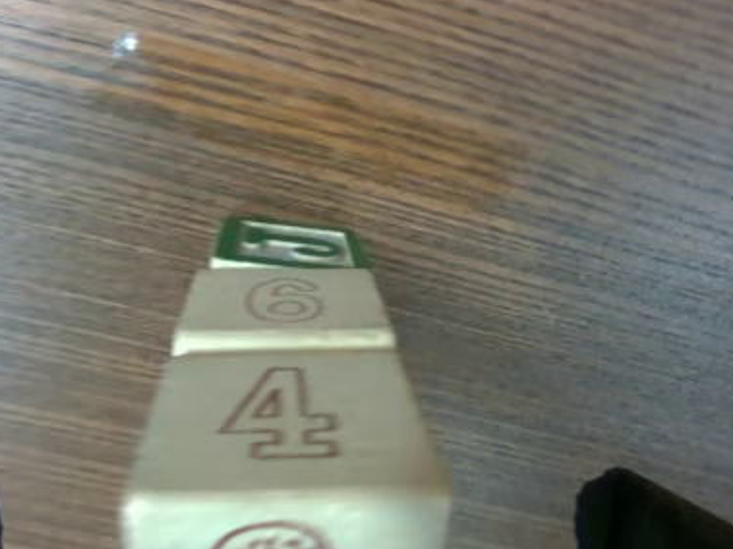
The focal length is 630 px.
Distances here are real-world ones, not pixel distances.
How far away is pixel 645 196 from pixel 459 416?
0.222ft

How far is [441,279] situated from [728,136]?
0.226ft

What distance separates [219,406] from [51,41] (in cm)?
9.4

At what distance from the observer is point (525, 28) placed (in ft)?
0.432

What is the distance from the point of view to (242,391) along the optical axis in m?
0.072

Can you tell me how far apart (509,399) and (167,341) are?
0.086 m

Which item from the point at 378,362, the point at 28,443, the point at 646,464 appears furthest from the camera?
the point at 646,464

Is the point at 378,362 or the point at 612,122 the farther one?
the point at 612,122

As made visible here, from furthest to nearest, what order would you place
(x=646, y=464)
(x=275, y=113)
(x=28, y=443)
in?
(x=646, y=464) → (x=28, y=443) → (x=275, y=113)

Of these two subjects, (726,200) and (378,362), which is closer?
(378,362)

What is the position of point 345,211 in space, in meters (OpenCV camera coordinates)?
(-0.005, -0.014, 0.140)

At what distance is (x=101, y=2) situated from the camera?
0.394 ft

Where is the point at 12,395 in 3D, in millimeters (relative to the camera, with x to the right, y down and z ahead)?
(-88, 30, 146)

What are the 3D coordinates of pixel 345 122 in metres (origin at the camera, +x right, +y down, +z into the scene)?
(-0.005, -0.032, 0.134)

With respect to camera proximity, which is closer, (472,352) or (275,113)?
(275,113)

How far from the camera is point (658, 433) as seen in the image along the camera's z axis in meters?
0.171

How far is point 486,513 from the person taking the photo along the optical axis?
0.573 ft

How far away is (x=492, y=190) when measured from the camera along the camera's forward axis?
0.468 feet

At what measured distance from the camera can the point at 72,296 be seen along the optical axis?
0.140m

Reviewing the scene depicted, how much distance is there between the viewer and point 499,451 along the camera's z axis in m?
0.168

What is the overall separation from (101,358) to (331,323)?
0.084m

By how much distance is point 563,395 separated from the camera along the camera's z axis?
0.537ft

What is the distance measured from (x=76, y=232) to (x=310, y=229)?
2.07 inches
